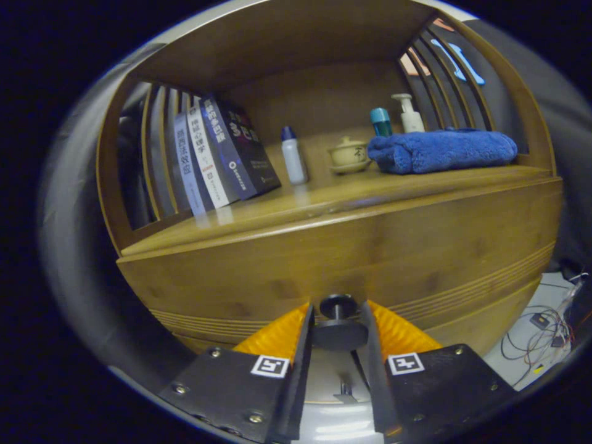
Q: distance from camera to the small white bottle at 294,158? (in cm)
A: Estimated at 37.9 cm.
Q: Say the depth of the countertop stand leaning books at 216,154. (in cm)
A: It's 33.8 cm away.
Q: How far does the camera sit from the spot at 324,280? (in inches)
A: 5.2 in from the camera.
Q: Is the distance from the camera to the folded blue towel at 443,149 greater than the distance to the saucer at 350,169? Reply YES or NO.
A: NO
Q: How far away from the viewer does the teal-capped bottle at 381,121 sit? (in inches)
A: Somewhere near 12.5 in.
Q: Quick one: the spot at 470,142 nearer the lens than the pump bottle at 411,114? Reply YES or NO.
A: YES
